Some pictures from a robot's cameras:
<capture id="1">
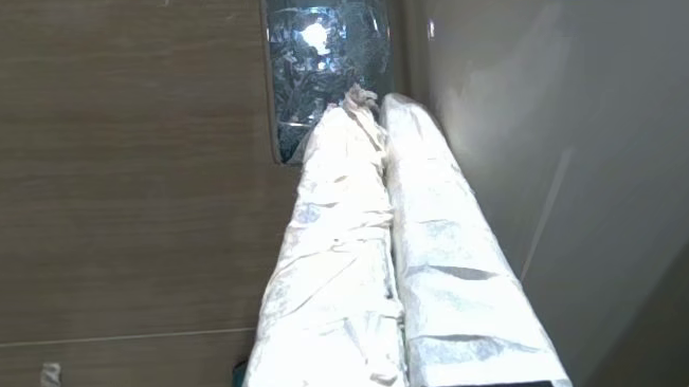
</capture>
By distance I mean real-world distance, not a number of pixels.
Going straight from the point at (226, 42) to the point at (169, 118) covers six centimetres.
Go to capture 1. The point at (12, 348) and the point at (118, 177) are twenty-one centimetres apart.
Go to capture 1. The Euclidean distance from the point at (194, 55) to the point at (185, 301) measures twenty-two centimetres.
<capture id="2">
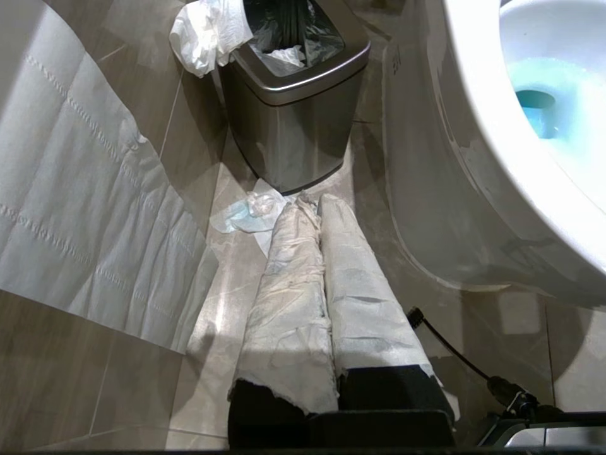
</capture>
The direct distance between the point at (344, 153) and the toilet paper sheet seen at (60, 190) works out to sixty-seven centimetres.
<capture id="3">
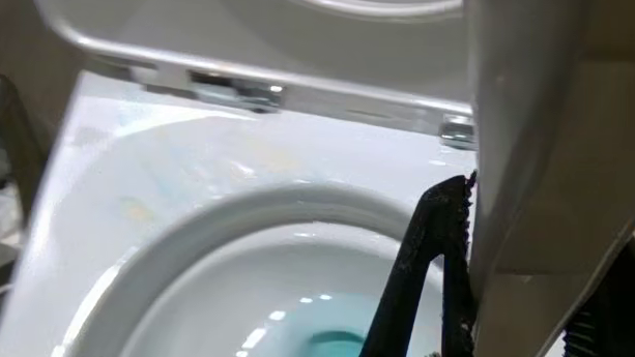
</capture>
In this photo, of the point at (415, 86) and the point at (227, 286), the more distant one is the point at (227, 286).
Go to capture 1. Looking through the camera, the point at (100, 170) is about forty-three centimetres away.
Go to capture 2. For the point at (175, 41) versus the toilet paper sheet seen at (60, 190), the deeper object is the point at (175, 41).
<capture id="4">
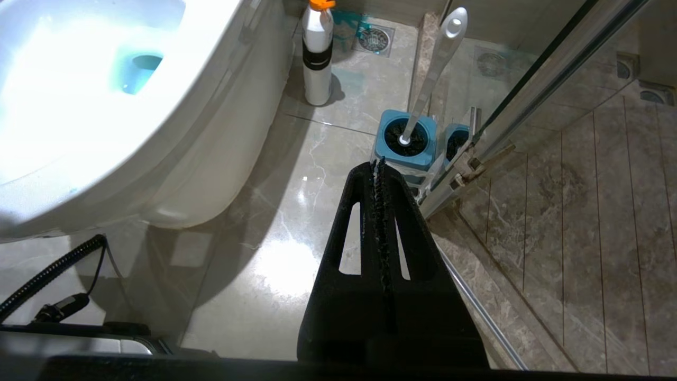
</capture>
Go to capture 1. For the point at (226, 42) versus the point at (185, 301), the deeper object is the point at (185, 301).
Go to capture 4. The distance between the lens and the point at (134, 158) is thirty-two centimetres.
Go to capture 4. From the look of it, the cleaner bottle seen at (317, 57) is sixty-six centimetres from the camera.
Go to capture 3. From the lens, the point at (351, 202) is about forty-eight centimetres away.
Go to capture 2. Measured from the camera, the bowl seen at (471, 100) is thirty-nine centimetres away.
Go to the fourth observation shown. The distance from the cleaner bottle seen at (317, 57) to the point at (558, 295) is sixty-seven centimetres.
